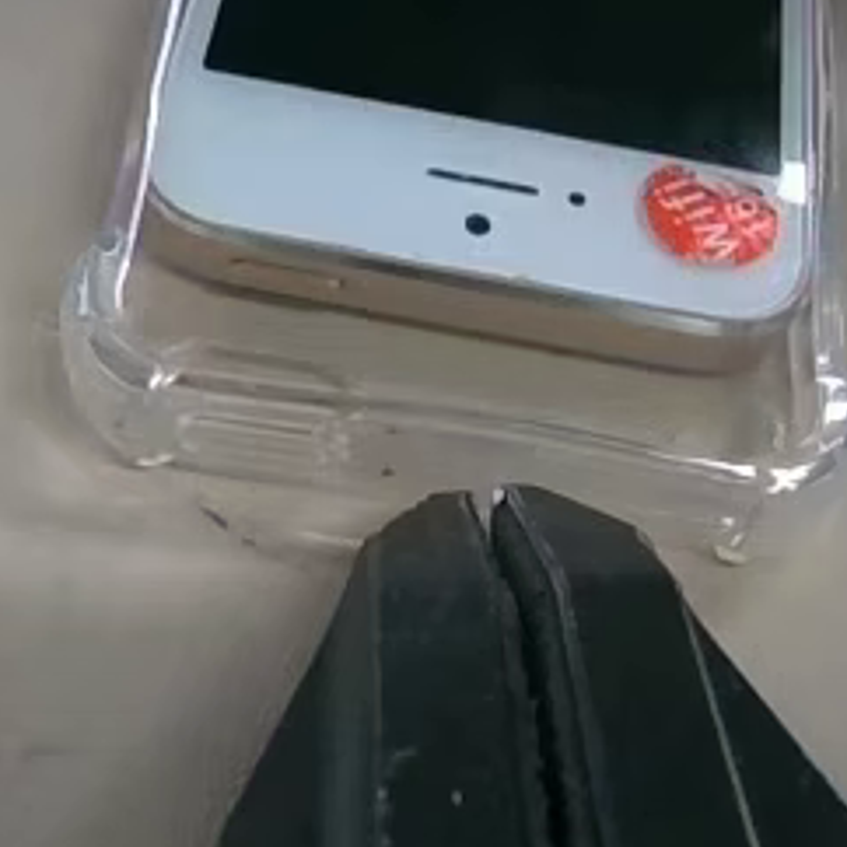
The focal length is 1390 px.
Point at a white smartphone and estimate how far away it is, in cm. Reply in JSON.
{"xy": [488, 82], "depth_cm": 11.2}
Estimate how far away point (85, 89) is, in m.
0.12
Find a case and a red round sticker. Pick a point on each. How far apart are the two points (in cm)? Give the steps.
Case: at (316, 421), depth ≈ 10.6 cm
Red round sticker: at (705, 215), depth ≈ 10.8 cm
Offset across the image ≈ 3.4 cm
Depth offset = 10.8 − 10.6 = 0.2 cm
Distance = √(offset across the image² + depth offset²) = √(3.4² + 0.2²) = 3.4 cm
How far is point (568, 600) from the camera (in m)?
0.07
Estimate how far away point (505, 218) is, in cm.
10.6
